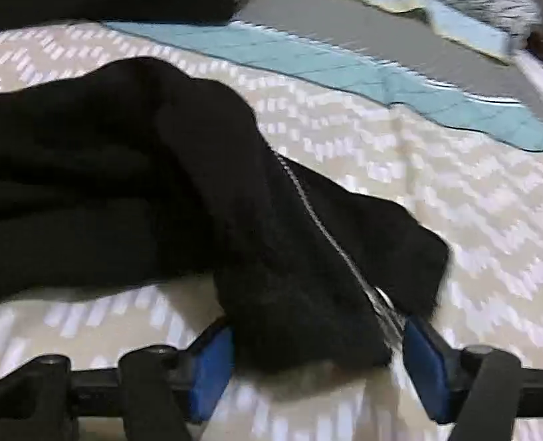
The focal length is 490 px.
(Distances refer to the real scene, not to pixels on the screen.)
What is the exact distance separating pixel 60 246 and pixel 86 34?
0.597 feet

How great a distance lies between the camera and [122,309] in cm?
12.8

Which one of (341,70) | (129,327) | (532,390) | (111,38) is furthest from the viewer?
(341,70)

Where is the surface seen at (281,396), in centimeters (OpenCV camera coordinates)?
(0.2, 4.6, 12.5)

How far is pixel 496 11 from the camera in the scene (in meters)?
0.59

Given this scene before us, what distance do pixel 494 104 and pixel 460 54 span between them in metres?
0.14

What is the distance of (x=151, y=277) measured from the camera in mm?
138

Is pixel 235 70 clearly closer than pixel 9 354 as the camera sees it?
No

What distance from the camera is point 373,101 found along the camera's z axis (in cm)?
30.4

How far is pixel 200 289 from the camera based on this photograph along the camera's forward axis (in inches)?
5.56

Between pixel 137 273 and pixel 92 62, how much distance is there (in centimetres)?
15.8

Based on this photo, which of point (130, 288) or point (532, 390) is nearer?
point (532, 390)

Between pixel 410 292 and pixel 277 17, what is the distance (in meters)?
0.32

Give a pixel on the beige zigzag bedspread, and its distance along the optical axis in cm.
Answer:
(530,216), 24.3 cm

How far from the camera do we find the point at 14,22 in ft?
0.83

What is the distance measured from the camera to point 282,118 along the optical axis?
251mm

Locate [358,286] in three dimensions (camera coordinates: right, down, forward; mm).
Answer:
(25, 19, 140)

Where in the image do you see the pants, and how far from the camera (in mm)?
(31, 181), 149 mm

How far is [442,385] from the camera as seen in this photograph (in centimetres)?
9.0
